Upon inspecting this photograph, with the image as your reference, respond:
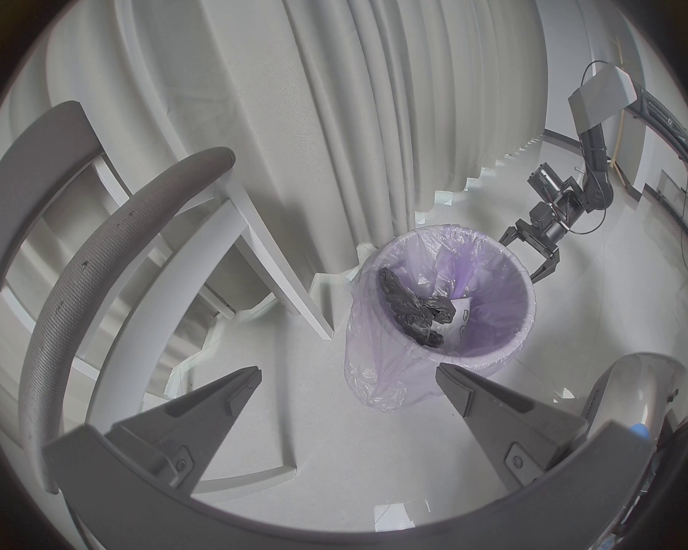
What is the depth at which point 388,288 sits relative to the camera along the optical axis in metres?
0.271

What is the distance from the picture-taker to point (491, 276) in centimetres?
27.4

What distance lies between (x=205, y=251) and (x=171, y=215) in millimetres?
56

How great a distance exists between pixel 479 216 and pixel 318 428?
0.873 m

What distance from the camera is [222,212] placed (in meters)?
0.178

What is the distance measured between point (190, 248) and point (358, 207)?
47.1cm

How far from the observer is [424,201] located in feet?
2.157

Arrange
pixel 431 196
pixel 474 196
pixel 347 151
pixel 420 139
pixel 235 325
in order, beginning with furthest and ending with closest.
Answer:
pixel 474 196
pixel 431 196
pixel 235 325
pixel 420 139
pixel 347 151

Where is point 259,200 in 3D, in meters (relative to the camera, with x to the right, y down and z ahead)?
(-0.171, -0.150, 0.355)

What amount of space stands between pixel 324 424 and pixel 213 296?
1.547ft

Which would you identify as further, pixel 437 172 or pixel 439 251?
pixel 437 172

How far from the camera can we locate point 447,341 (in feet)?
0.979

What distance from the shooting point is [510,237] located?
34.9cm

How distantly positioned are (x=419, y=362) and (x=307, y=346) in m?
0.346

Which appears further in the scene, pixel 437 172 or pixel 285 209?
pixel 437 172

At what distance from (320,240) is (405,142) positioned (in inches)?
13.13

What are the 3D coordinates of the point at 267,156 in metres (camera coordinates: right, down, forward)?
(-0.158, -0.246, 0.341)

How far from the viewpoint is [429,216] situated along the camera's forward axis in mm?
716

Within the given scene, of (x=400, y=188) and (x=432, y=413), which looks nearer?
(x=432, y=413)

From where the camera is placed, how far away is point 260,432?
34.6 centimetres

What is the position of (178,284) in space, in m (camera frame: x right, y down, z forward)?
(-0.144, 0.009, 0.135)

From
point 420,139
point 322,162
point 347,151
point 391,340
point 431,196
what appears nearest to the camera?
point 391,340

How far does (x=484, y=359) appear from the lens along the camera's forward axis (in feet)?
0.532
